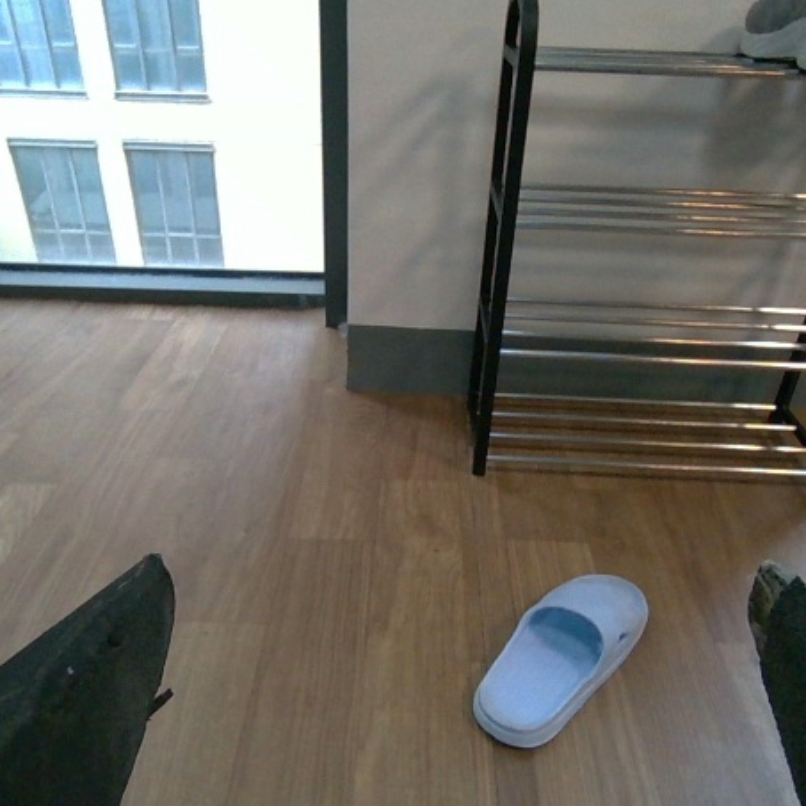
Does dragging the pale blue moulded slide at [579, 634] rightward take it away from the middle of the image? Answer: Yes.
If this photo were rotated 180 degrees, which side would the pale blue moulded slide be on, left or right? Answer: Left.
